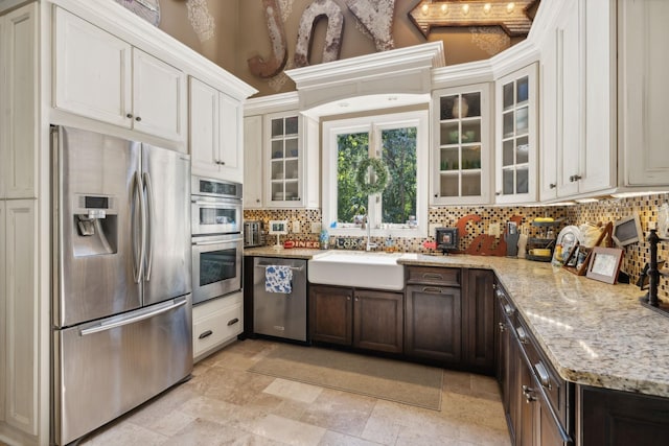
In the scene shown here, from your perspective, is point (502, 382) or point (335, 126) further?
point (335, 126)

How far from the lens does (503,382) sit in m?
2.17

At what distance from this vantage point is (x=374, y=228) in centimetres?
368

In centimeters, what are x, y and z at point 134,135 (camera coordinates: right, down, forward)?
(-136, -60, 227)

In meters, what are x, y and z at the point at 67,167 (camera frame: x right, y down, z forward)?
(-1.44, -0.30, 1.80)

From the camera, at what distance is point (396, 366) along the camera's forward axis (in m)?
2.85

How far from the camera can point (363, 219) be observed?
12.2 feet

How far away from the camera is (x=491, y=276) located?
258cm

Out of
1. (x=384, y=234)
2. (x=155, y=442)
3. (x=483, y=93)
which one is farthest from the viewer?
(x=384, y=234)

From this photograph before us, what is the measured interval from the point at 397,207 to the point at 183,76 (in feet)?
7.71

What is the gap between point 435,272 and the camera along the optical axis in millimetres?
2760

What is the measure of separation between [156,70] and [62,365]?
1.98 metres

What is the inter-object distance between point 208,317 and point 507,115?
3.08m

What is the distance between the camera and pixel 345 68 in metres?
3.12

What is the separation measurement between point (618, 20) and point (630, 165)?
578mm

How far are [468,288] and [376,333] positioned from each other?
88 centimetres

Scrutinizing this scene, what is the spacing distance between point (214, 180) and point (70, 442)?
1.98 meters

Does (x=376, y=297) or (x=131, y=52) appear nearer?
(x=131, y=52)

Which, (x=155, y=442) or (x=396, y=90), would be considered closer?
(x=155, y=442)

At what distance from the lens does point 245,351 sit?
3150mm

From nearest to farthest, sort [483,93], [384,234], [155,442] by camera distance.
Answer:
[155,442] < [483,93] < [384,234]

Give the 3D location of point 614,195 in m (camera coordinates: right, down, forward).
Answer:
(1.32, -0.13, 1.57)

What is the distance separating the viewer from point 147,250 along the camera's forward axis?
2.20 m
